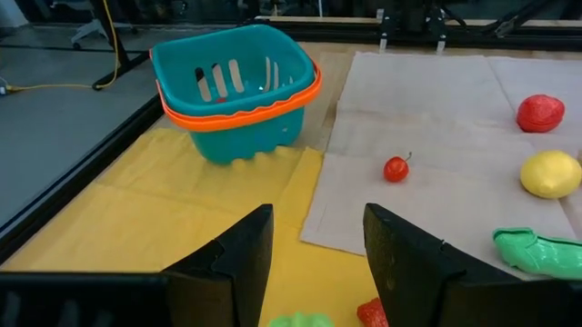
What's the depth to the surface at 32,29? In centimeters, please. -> From where the picture was taken, the surface at 32,29 is about 361.6 centimeters away.
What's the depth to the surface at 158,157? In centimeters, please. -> From where the picture was taken, the surface at 158,157 is about 35.9 centimeters away.
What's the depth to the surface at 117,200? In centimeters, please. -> From where the picture was taken, the surface at 117,200 is about 30.8 centimeters away.
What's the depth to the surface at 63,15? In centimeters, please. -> From where the picture was taken, the surface at 63,15 is about 337.7 centimeters away.
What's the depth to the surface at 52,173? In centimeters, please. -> From where the picture was taken, the surface at 52,173 is about 157.3 centimeters away.
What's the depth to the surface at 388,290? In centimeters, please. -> From where the picture was taken, the surface at 388,290 is about 8.2 centimeters away.
